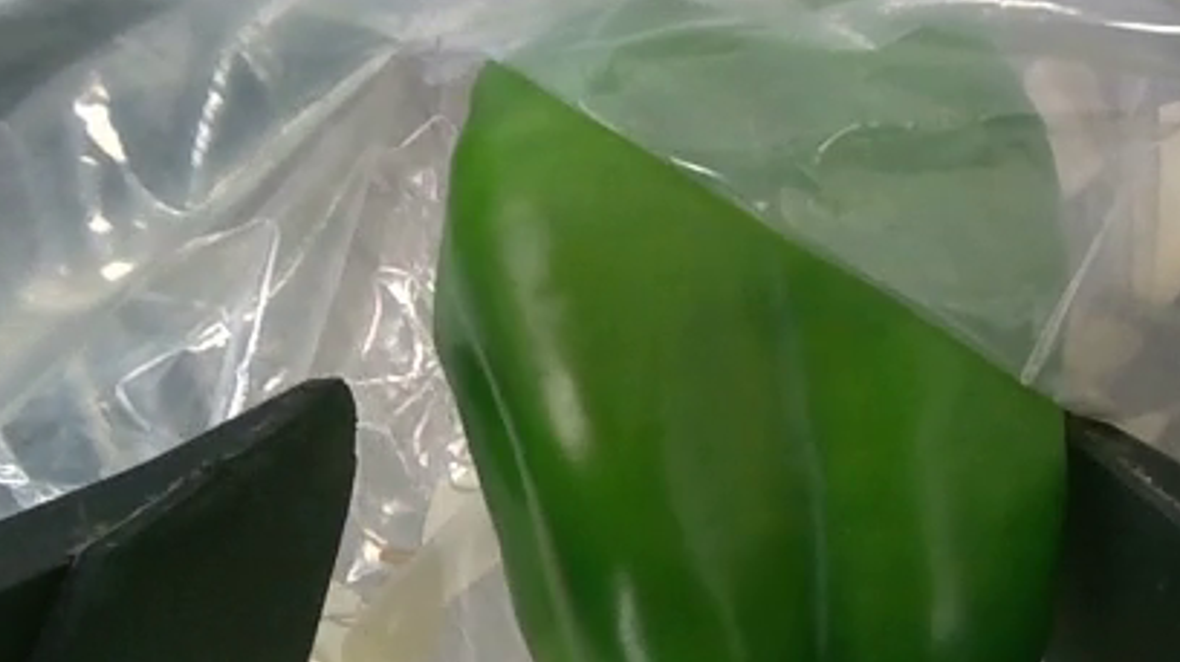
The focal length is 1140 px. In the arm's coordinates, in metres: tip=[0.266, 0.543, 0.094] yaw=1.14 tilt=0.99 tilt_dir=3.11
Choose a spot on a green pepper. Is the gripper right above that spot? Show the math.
Green pepper: at (747, 455)
Spot straight below the gripper: (671, 415)
Error right in the image ~ 0.026 m
Error up in the image ~ 0.000 m
Image right, in the arm's axes = (cos(yaw), sin(yaw)) = (cos(1.14), sin(1.14)) = (0.418, 0.909)
Image up, in the arm's axes = (-sin(yaw), cos(yaw)) = (-0.909, 0.418)
Move = error right * image right + error up * image up = 0.026 * (0.418, 0.909) + 0.000 * (-0.909, 0.418) = (0.011, 0.024) m
New position = tip + move = (0.266, 0.543) + (0.011, 0.024) = (0.277, 0.567) m
Distance to move = sqrt(0.011**2 + 0.024**2) = 0.026 m
Lined up (within 0.02 m)? 0.026 >= 0.02, so no
